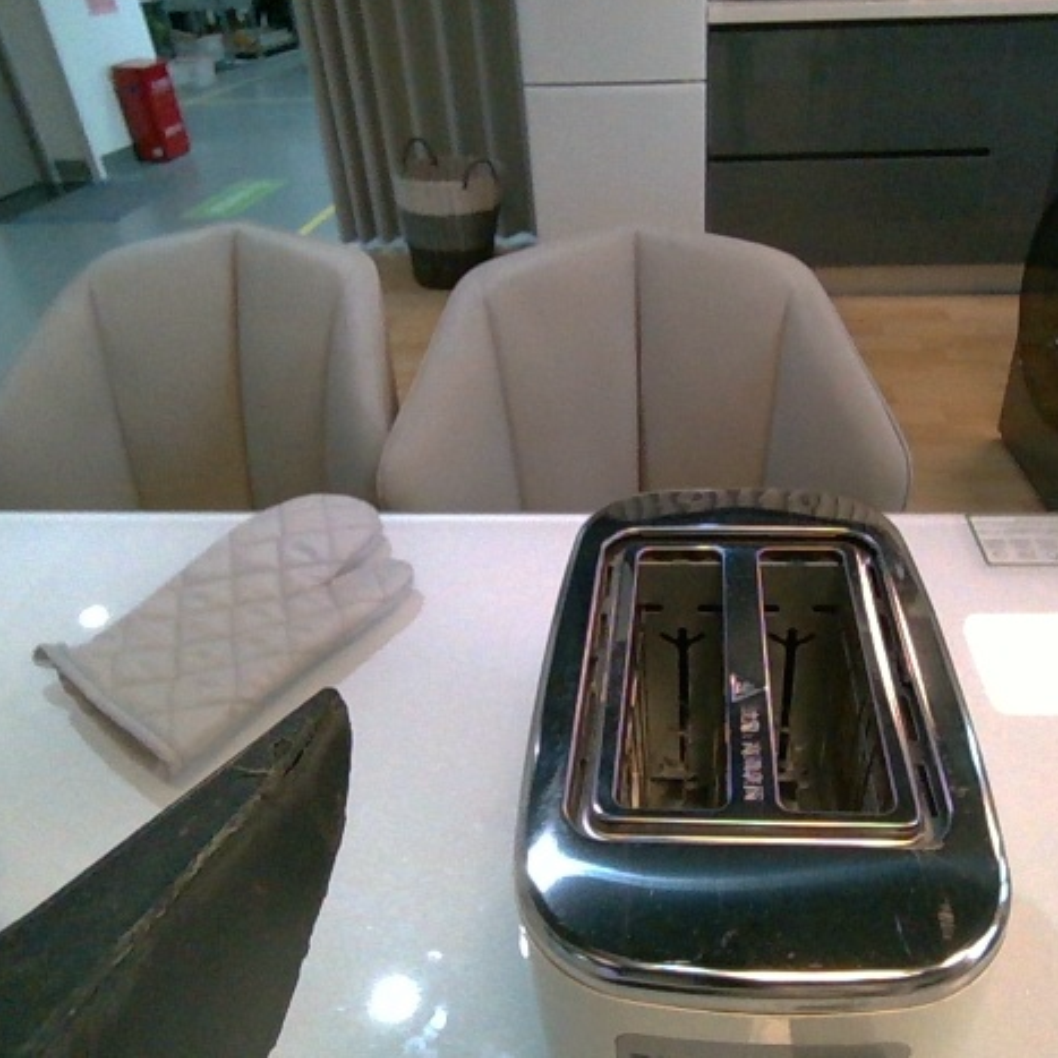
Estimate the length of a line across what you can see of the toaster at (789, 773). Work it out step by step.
Physical size ≈ 15.1 cm
Edges: (524, 773), (982, 773)
Size in pixels = 982 - 524 = 458 px
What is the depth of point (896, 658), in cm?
35.1
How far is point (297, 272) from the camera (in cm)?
92.8
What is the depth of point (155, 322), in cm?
95.4
